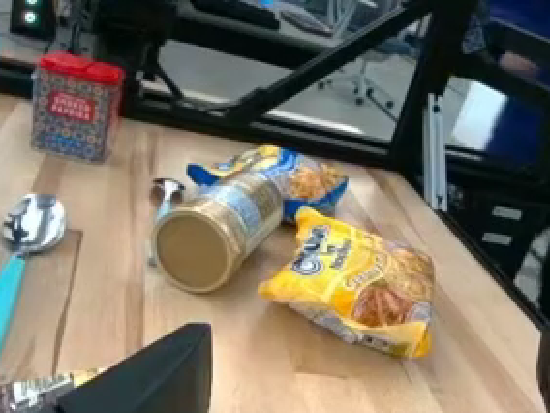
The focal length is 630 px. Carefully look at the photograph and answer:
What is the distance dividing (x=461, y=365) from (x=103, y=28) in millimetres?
497

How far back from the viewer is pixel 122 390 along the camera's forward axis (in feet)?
0.26

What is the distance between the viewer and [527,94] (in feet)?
2.53

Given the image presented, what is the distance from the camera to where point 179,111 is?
72.8 cm

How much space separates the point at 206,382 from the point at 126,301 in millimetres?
306

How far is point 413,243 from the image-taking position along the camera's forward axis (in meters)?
0.59

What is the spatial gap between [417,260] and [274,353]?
0.14 meters

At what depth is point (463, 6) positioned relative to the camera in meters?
0.72

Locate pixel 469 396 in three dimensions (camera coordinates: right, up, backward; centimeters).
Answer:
(12.5, -12.1, -38.7)

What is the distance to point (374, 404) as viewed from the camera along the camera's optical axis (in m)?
0.36

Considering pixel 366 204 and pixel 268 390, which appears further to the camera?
pixel 366 204

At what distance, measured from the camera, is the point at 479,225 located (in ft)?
2.77

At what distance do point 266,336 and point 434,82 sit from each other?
47.8 cm

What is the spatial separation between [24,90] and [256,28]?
575 mm

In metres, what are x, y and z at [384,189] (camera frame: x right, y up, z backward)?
(0.128, 0.020, -0.722)

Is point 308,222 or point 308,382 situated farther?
point 308,222

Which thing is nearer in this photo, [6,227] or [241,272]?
[6,227]

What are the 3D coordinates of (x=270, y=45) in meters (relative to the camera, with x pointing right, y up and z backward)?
(-0.005, 0.296, -1.181)

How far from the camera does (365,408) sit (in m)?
0.35

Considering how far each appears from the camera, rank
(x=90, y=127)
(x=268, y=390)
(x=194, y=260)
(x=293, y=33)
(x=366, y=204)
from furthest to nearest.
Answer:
(x=293, y=33), (x=366, y=204), (x=90, y=127), (x=194, y=260), (x=268, y=390)

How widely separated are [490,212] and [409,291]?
18.82 inches

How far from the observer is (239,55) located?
118.7 centimetres

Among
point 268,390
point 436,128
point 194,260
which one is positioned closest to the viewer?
point 268,390
